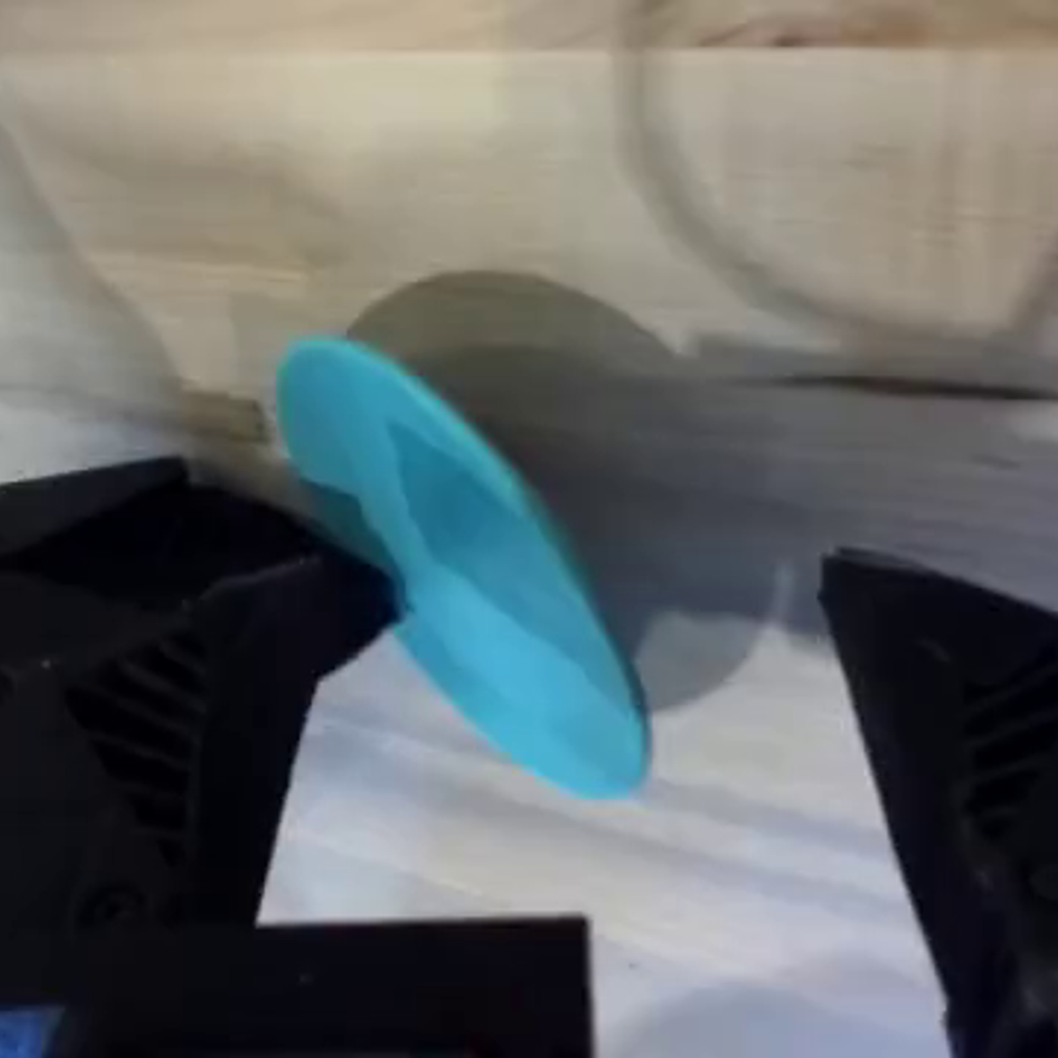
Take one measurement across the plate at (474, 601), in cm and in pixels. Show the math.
Real size ≈ 11.1 cm
Opposite edges: (310, 340), (623, 795)
Size in the image = √((623 − 310)² + (795 − 340)²) = 552 px
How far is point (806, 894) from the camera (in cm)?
26.8
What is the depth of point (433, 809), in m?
0.31
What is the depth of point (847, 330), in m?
0.20
